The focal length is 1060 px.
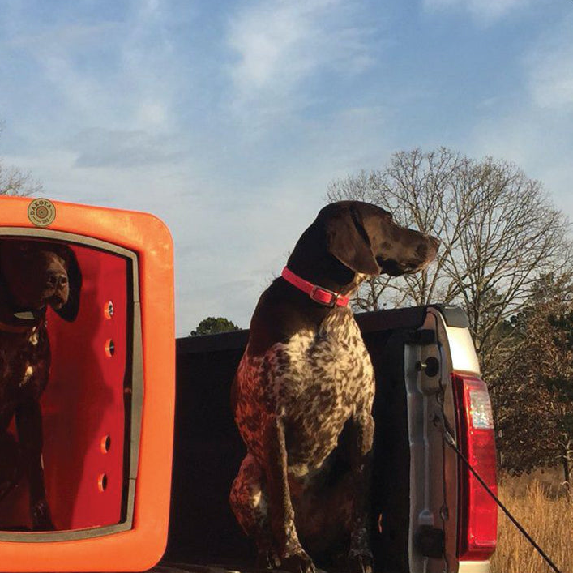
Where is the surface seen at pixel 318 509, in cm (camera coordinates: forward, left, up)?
(364, -11, -76)

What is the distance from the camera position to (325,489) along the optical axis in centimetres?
367

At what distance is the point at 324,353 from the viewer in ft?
11.5

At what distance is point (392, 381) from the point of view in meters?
3.36

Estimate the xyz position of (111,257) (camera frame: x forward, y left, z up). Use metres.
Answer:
(2.67, 0.44, 0.07)

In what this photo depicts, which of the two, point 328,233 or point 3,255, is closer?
point 3,255

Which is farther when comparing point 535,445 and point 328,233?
point 535,445

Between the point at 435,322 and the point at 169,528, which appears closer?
the point at 435,322

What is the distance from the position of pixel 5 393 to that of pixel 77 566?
0.99 meters

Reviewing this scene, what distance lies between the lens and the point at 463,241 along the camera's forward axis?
107 feet

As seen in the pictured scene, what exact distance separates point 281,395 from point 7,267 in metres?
1.01

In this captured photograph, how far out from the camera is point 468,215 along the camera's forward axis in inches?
1288

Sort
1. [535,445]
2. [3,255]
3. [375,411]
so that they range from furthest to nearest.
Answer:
1. [535,445]
2. [375,411]
3. [3,255]

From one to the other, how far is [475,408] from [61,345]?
4.14ft

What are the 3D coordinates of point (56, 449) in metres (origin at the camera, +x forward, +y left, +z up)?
(3.18, 0.68, -0.48)

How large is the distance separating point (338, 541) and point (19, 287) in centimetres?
141

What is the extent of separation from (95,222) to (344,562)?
1.63 metres

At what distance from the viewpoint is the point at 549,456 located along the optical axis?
35105 mm

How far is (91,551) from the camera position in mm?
2256

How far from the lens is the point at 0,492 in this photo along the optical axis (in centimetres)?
329

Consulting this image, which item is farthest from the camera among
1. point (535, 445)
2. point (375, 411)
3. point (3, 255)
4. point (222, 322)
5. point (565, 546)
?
point (222, 322)

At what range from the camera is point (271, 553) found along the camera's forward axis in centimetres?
342

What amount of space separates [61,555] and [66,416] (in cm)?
101
